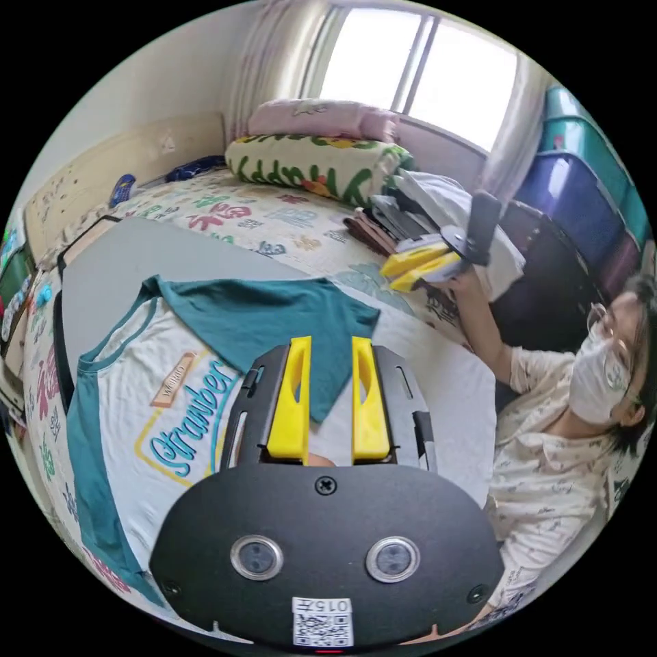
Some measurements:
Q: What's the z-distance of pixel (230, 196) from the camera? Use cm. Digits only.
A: 109.2
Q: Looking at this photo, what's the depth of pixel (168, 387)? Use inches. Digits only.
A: 12.9
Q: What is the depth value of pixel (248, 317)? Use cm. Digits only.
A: 47.4
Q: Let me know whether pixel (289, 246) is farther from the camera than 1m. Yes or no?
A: No.
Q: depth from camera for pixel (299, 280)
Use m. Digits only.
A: 0.570
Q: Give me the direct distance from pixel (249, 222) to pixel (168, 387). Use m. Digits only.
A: 0.849
